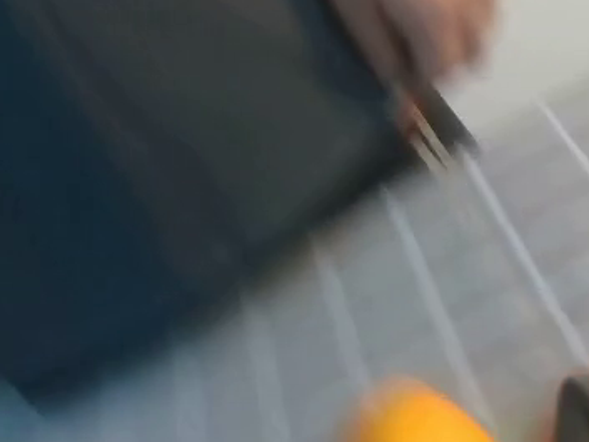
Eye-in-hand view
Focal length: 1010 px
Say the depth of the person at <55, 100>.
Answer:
The person at <55, 100> is at a depth of 51.9 cm.
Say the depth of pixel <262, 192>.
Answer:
Pixel <262, 192> is at a depth of 56.6 cm.
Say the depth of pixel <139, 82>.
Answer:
Pixel <139, 82> is at a depth of 52.8 cm.
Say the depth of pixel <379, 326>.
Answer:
Pixel <379, 326> is at a depth of 50.2 cm.
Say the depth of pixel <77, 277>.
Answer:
Pixel <77, 277> is at a depth of 56.4 cm.
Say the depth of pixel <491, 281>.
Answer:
Pixel <491, 281> is at a depth of 48.9 cm.
